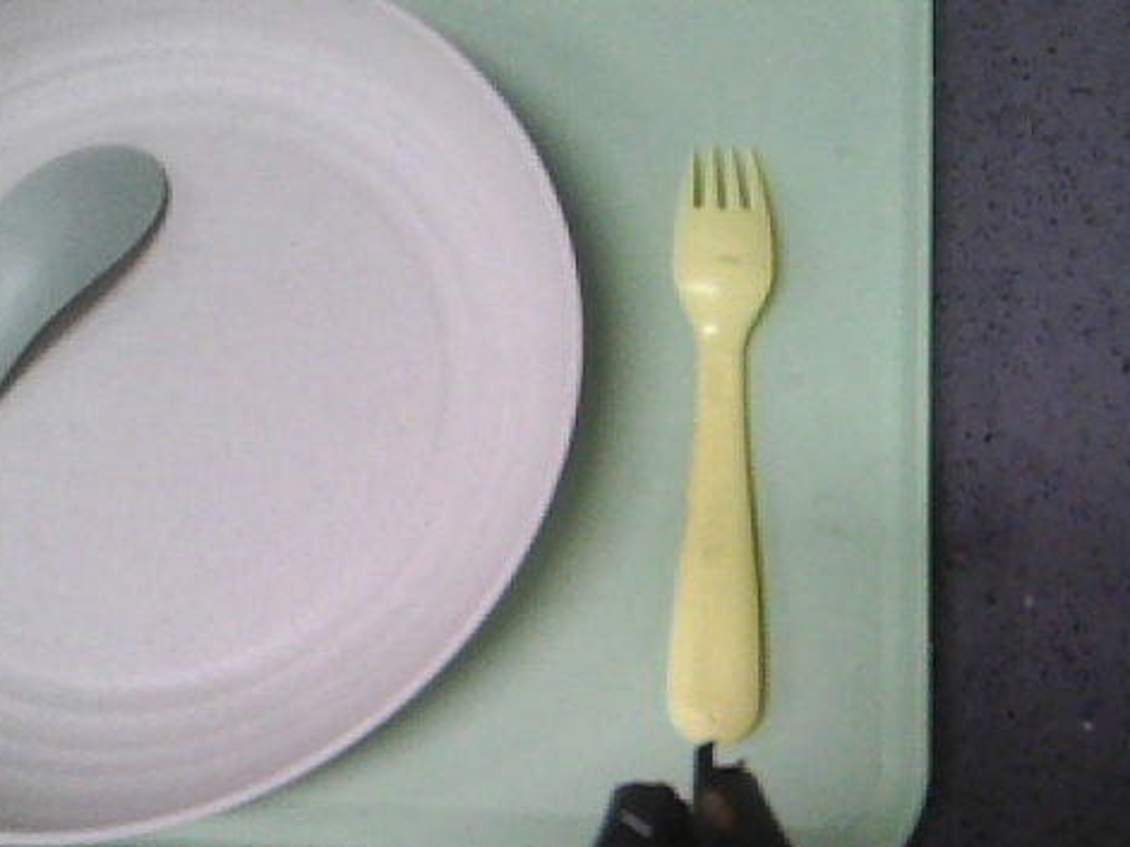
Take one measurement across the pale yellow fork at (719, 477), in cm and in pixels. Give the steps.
Actual size ≈ 15.6 cm
Edges: (716, 740), (723, 150)
Size in pixels = sqrt((723 - 716)^2 + (740 - 150)^2) = 590 px
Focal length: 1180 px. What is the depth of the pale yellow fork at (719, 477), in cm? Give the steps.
Depth = focal length * actual size / size in pixels = 1180 * 15.6 / 590 = 31.2 cm
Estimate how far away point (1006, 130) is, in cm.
31.6
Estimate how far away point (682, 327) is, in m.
0.305
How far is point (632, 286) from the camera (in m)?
0.308
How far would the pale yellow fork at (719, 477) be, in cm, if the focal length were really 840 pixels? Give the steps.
Depth = focal length * actual size / size in pixels = 840 * 15.6 / 590 = 22.2 cm
